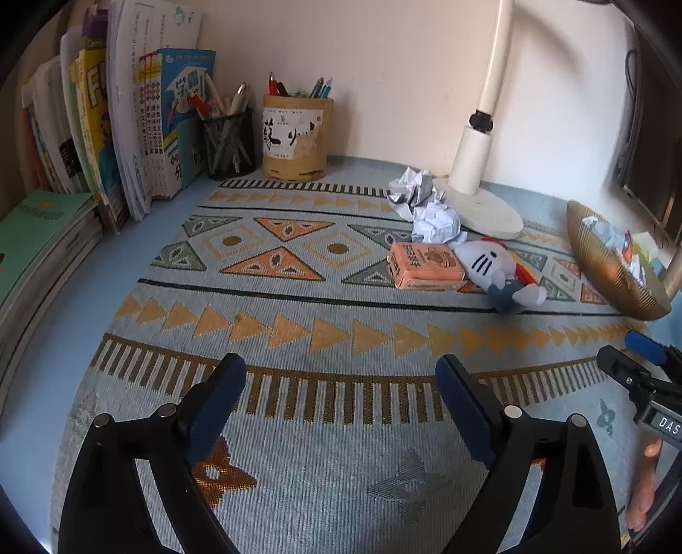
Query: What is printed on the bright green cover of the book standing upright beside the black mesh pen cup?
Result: That book's cover is blue, not green.
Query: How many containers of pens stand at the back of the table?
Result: There are two containers of pens.
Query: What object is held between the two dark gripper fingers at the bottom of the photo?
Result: Nothing; the gripper is empty.
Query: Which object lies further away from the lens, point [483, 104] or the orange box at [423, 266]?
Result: Point [483, 104]
